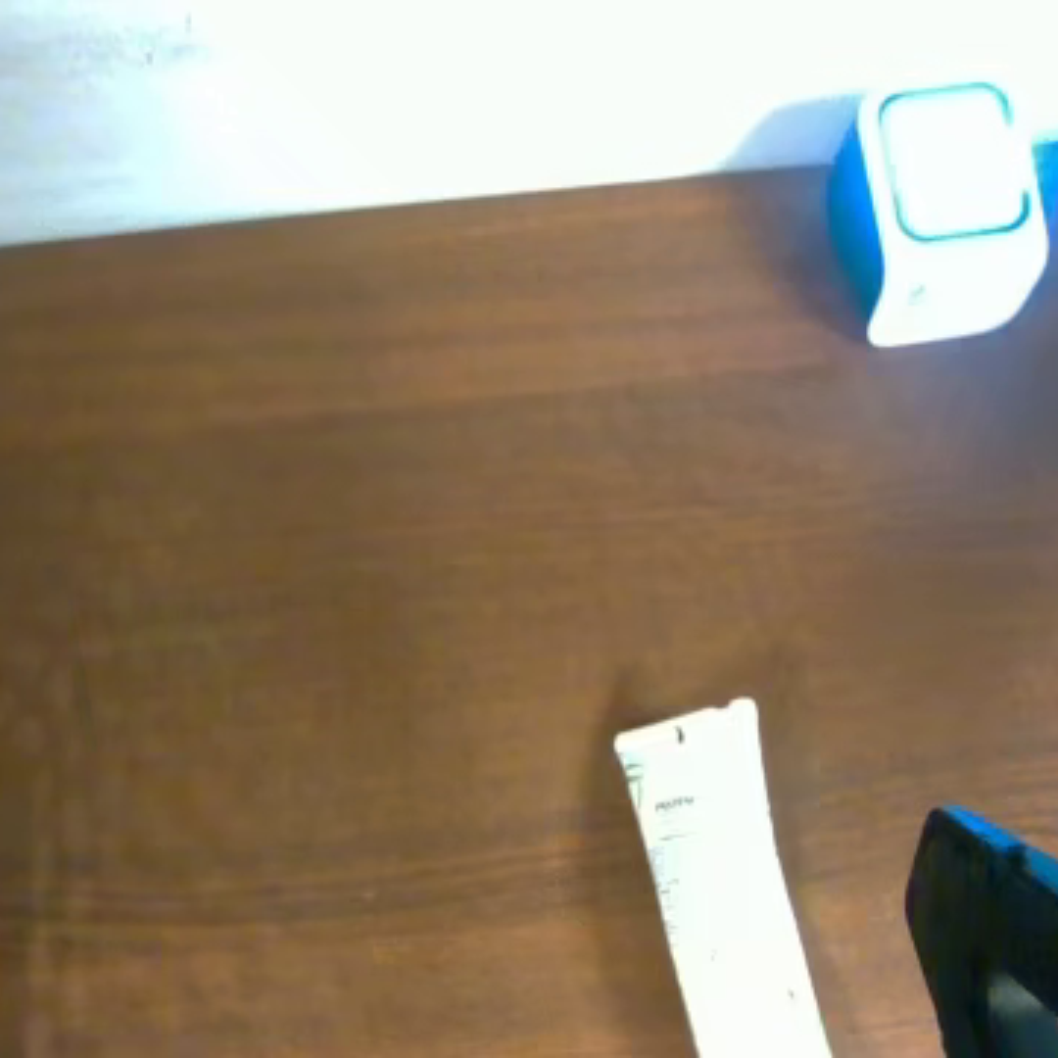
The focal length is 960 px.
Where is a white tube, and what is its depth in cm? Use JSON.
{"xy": [689, 759], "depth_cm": 44.4}
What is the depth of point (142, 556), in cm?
52.5
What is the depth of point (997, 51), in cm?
54.5
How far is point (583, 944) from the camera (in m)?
0.435
